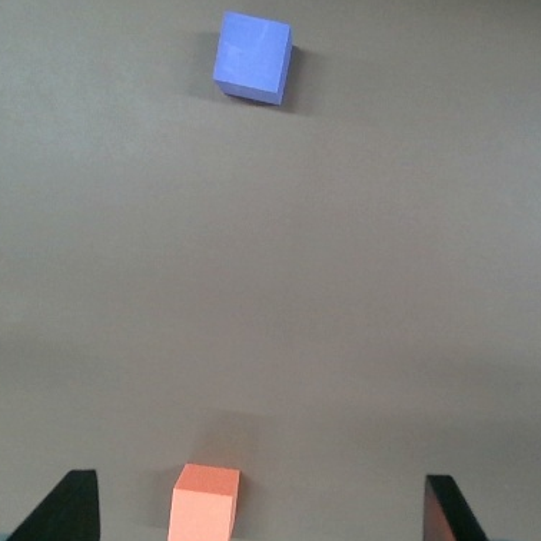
Side of the orange block located at <205, 494> the gripper is on (as seen in the image): right
Gripper direction (vertical, image) to get closer to the orange block located at <205, 494>: down.
Looking at the blue block located at <256, 45>, you'd find the gripper off to the right in this shot.
Vertical direction in the photo, the orange block located at <205, 494> to the blue block located at <256, 45>: up.
